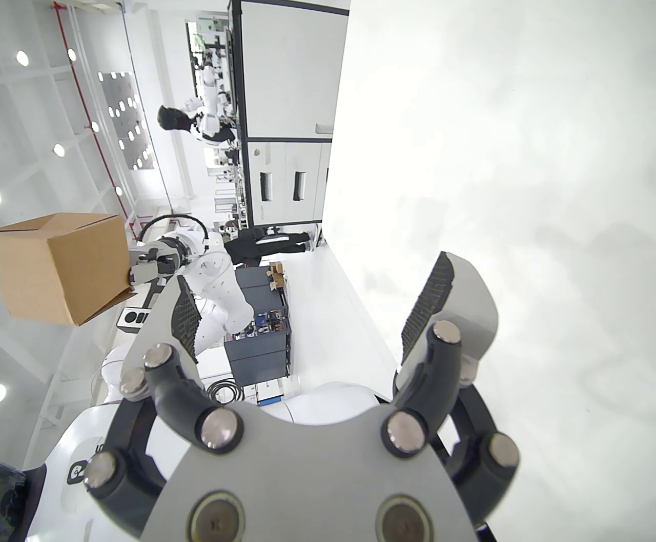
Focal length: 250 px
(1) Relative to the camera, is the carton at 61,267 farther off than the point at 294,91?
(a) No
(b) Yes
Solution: (a) No
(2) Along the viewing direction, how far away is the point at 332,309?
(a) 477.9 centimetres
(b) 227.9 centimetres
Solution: (b) 227.9 centimetres
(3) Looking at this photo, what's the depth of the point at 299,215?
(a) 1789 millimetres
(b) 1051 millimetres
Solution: (b) 1051 millimetres
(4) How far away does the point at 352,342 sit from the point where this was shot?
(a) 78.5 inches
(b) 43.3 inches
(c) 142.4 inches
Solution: (a) 78.5 inches
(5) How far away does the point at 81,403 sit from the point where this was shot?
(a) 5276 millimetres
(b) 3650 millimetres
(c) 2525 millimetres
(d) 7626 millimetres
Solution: (b) 3650 millimetres
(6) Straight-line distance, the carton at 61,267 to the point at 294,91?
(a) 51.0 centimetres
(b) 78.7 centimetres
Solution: (b) 78.7 centimetres
